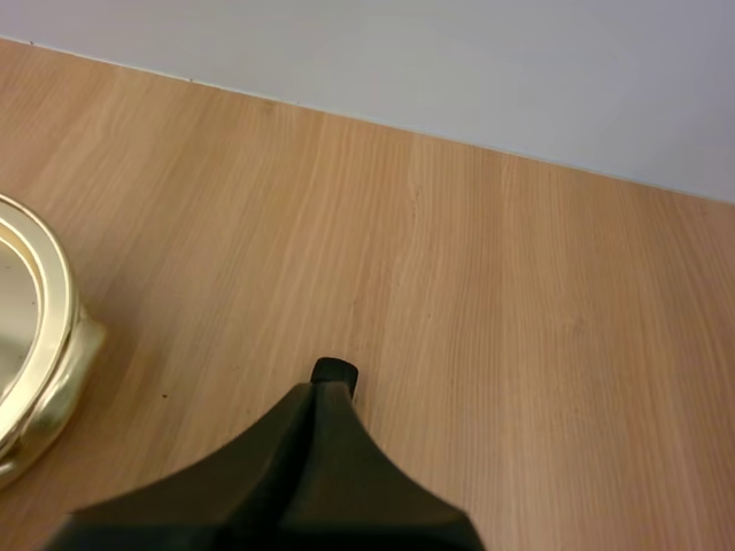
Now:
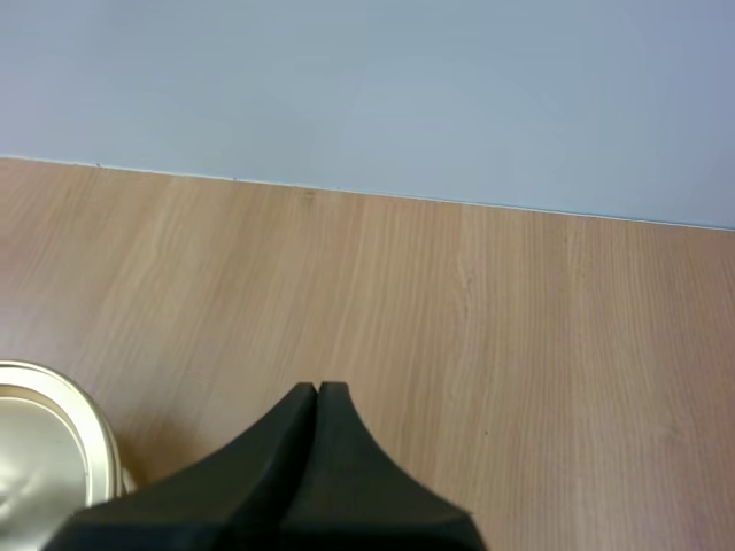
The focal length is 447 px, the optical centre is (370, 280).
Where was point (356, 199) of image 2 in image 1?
[315, 114]
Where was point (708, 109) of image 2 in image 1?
[623, 57]
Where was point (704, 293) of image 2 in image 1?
[606, 223]
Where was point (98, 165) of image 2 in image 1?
[30, 42]
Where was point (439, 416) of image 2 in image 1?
[388, 299]
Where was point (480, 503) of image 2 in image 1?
[423, 370]
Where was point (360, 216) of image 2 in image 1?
[318, 129]
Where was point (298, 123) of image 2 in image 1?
[271, 21]
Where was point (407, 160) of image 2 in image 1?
[370, 77]
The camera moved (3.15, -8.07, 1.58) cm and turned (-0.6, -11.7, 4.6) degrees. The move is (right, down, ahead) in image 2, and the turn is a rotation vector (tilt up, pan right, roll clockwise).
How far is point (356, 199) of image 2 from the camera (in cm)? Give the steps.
In image 1: (315, 114)
Lens distortion: small
Corrected for the turn = (315, 114) rotated by (0.6, 11.7, -4.6) degrees = (393, 111)
Disparity in y = 111 - 199 = -88 px
Pixels from centre = 111 - 280 = -169 px
Depth = (focal length × move down - pixels from centre × move ahead) / disparity = (447 × (-8.07) - (-169) × 1.58) / (-88) = (-3607.29 - (-267.02)) / (-88) = -3340.27 / (-88) = 38.0 cm
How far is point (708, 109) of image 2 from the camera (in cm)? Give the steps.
In image 1: (623, 57)
Lens distortion: small
Corrected for the turn = (623, 57) rotated by (0.6, 11.7, -4.6) degrees = (740, -10)
Disparity in y = -10 - 109 = -119 px
Pixels from centre = -10 - 280 = -290 px
Depth = (focal length × move down - pixels from centre × move ahead) / disparity = (447 × (-8.07) - (-290) × 1.58) / (-119) = (-3607.29 - (-458.2)) / (-119) = -3149.09 / (-119) = 26.5 cm
